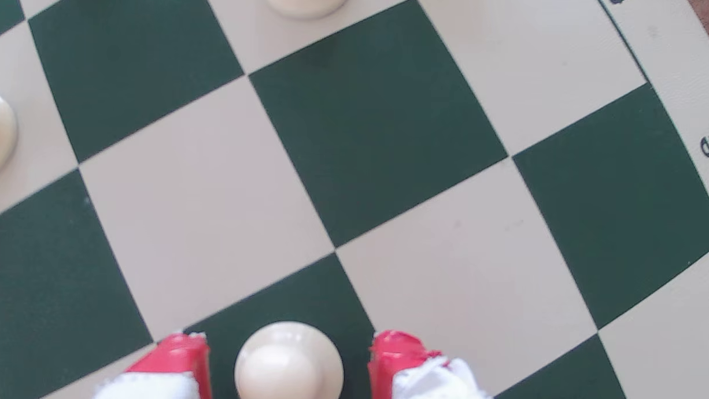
> Work out how far the surface at column 698, row 326 is from the camera's viewpoint. Report lengths in mm. No need to be exact. Digits only.
129
> Quick one: depth of the surface at column 394, row 81, in mm? No need to be exact. Digits only.
137
> So which is further, the surface at column 521, row 191 or the surface at column 279, row 357?
surface at column 521, row 191
